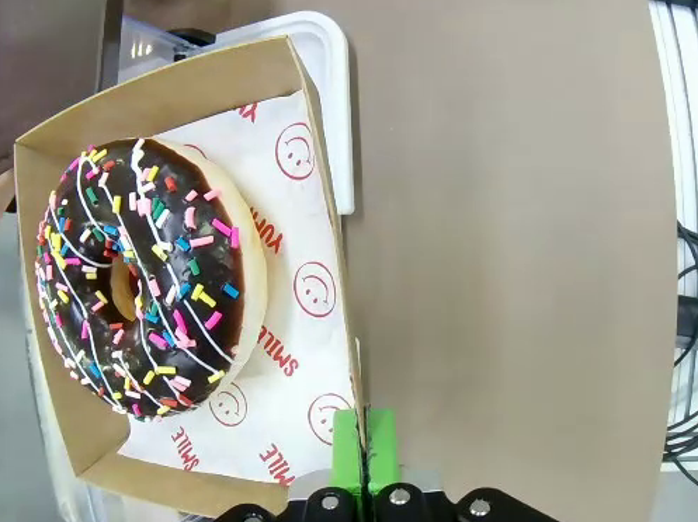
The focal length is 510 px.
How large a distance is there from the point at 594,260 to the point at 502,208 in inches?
3.24

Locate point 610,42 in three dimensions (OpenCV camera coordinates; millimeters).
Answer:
(205, -175, 340)

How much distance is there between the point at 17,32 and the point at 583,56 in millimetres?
421

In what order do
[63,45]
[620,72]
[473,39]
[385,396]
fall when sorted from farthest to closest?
[385,396]
[473,39]
[620,72]
[63,45]

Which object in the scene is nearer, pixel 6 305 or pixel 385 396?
pixel 385 396

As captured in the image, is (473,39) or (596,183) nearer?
(596,183)

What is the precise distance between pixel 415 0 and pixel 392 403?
34.6 centimetres

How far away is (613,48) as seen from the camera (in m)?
0.339

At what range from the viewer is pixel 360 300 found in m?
0.424

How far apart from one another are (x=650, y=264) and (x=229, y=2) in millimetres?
456

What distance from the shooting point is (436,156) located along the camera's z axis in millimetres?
396

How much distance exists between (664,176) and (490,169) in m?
0.139

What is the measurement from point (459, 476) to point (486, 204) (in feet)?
0.744

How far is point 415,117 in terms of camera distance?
15.78 inches

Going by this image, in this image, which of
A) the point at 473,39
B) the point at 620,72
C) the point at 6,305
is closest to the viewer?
the point at 620,72

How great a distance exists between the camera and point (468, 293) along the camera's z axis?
0.391 m

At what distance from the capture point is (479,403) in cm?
38.9

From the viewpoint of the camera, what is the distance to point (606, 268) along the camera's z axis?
0.351 m

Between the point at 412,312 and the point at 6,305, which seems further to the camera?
the point at 6,305

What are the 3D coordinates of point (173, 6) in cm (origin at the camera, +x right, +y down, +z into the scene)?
(-19.3, -28.3, 49.1)

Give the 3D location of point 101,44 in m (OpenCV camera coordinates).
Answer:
(-0.139, -0.124, 0.246)

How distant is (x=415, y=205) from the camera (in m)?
0.404

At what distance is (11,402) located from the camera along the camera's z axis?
207.1cm
